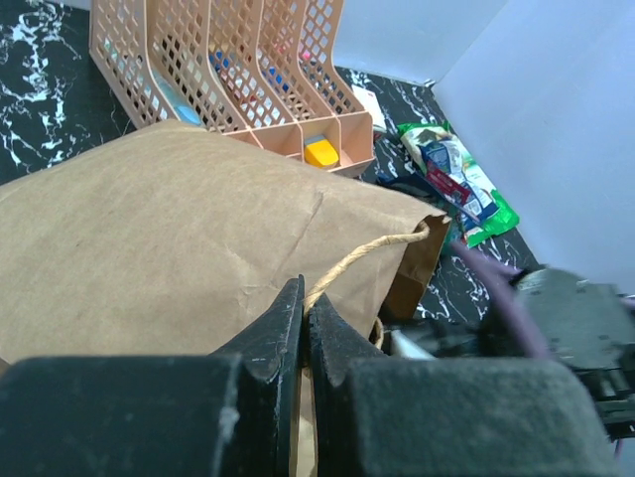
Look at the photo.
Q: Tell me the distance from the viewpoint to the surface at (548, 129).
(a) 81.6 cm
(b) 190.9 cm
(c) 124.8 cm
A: a
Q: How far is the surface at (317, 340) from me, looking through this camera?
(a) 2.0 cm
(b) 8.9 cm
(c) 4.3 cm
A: b
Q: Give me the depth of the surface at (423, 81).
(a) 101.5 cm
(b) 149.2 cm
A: a
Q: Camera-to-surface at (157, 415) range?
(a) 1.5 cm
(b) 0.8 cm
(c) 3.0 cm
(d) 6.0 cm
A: c
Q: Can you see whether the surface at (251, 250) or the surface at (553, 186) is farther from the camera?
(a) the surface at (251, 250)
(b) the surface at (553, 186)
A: b
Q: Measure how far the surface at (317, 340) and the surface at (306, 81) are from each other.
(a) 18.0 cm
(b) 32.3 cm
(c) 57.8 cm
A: c
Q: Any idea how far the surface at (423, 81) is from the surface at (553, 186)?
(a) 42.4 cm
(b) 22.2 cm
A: a
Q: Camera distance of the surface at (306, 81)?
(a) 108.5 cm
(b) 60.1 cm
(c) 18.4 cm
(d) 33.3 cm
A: b
